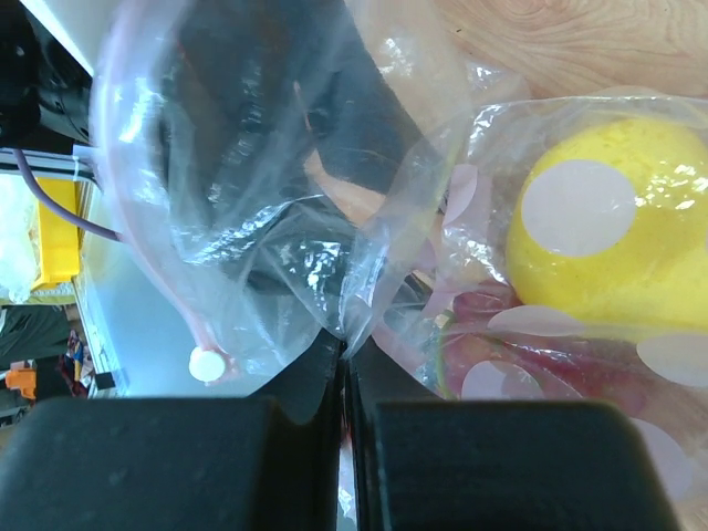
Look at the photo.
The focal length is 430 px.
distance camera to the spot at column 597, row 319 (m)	0.166
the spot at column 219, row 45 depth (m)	0.133
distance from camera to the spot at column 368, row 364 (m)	0.094
